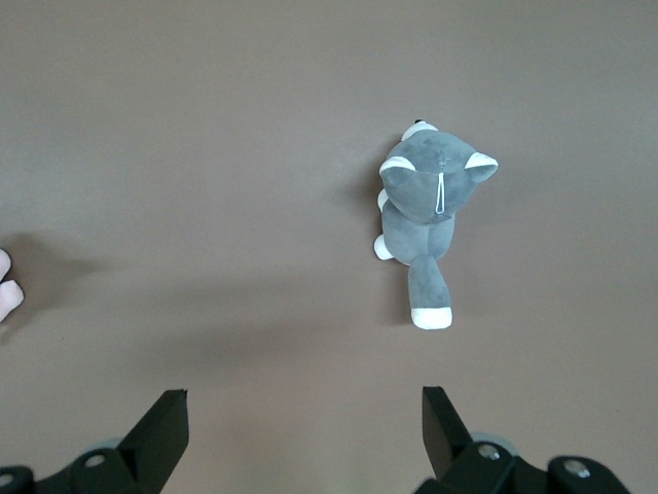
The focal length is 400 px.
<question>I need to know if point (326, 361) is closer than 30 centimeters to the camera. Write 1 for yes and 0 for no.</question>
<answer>0</answer>
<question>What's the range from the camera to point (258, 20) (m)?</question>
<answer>0.576 meters</answer>
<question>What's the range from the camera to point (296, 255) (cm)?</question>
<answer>61.2 centimeters</answer>
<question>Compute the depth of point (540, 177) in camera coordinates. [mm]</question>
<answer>617 millimeters</answer>
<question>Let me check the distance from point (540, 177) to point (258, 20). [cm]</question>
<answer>48.8 centimeters</answer>
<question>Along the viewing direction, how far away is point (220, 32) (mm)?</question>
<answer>575 millimeters</answer>
